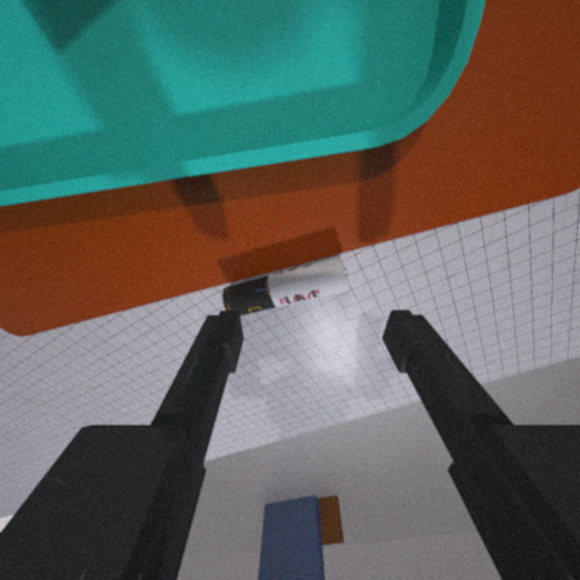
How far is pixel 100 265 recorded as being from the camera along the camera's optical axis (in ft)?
0.39

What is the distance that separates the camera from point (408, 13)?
68mm

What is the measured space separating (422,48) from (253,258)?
0.10 m

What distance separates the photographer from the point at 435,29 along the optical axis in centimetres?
6.9

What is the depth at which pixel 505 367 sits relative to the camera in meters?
0.16

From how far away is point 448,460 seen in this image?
5.229 ft

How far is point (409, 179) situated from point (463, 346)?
0.12m

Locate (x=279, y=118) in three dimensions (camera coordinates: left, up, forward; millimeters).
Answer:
(4, 67, 82)

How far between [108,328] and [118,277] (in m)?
0.05

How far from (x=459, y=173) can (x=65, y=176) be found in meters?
0.18

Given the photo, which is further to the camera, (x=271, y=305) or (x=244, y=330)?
(x=244, y=330)

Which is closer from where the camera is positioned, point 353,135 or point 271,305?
point 353,135

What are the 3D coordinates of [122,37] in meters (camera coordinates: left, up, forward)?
(0.057, 0.087, 0.072)

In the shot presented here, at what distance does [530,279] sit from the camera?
0.12 meters

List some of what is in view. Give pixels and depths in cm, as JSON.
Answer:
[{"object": "battery", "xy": [287, 287], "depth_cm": 10.5}]

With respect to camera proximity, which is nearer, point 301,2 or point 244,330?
point 301,2

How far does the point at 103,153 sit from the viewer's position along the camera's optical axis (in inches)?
3.52

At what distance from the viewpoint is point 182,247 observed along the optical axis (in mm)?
113
